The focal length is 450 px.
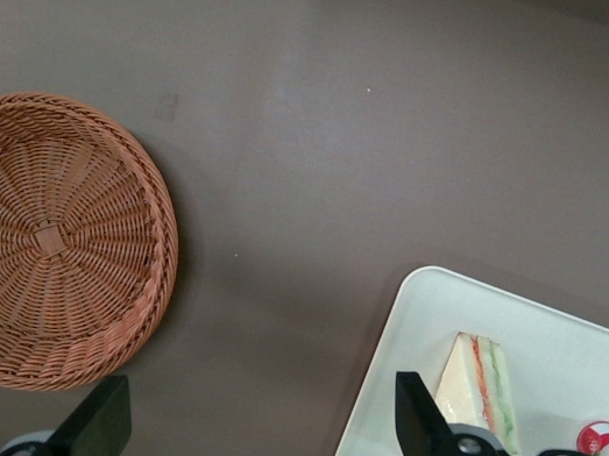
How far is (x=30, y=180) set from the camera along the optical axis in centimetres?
47.5

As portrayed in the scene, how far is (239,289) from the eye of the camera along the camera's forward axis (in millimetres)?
485

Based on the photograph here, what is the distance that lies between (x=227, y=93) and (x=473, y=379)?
1.242 ft

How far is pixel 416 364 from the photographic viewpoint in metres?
0.483

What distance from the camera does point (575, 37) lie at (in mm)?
461

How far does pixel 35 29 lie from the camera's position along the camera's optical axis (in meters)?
0.476

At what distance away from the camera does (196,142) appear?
478 mm

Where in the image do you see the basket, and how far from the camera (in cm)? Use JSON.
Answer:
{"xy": [39, 236], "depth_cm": 48.1}

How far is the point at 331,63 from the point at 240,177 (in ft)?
0.503

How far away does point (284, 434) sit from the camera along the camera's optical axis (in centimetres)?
49.4

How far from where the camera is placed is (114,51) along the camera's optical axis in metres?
0.475

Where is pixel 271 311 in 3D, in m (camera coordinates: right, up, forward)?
(-0.035, -0.089, 0.486)

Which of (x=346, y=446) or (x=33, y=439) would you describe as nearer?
(x=33, y=439)

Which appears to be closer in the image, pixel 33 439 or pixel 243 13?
pixel 33 439

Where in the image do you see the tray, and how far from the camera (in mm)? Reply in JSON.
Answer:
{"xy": [406, 336], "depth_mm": 481}

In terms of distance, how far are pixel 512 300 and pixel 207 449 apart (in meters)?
0.364

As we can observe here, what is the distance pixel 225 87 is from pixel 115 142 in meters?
0.128

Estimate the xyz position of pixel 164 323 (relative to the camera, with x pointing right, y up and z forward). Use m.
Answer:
(-0.152, -0.104, 0.489)

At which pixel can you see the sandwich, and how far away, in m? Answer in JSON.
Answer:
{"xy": [482, 382], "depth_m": 0.439}
